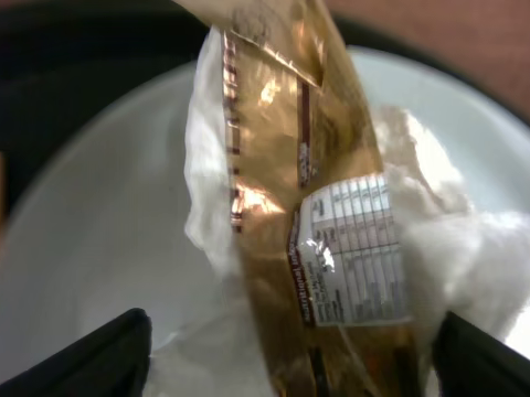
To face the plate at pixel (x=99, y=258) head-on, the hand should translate 6.4 cm left and 0.3 cm up.
